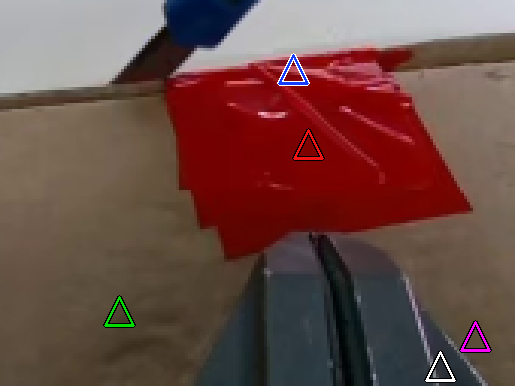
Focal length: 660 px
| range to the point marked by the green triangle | 10.1 cm |
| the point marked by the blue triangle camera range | 13.9 cm |
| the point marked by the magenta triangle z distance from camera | 10.0 cm |
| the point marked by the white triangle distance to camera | 6.6 cm |
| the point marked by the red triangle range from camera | 12.4 cm |
